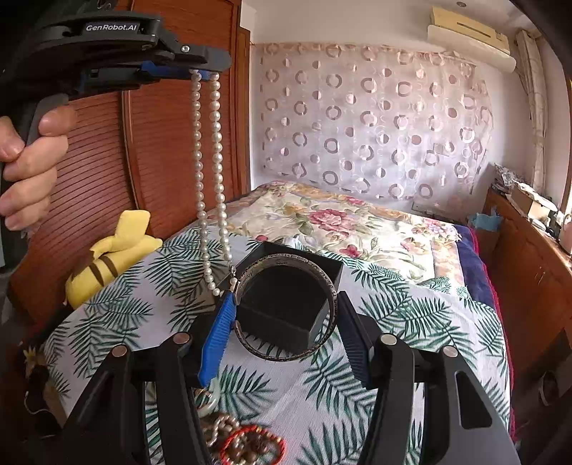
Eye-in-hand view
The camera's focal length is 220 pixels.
Which is nearest the camera out of the spot at pixel (311, 174) and the spot at pixel (201, 260)?
Answer: The spot at pixel (201, 260), I think.
What depth would a depth sensor at the camera report for the spot at pixel (393, 266) (centimetres)? Roughly is fine.
Answer: Looks like 81 centimeters.
Verify: the spot at pixel (329, 354) has smaller depth from the camera than the spot at pixel (434, 241). Return a boolean.
Answer: true
The spot at pixel (307, 133) is how far from the camera (centimetres)? Roughly is fine.
Answer: About 194 centimeters.
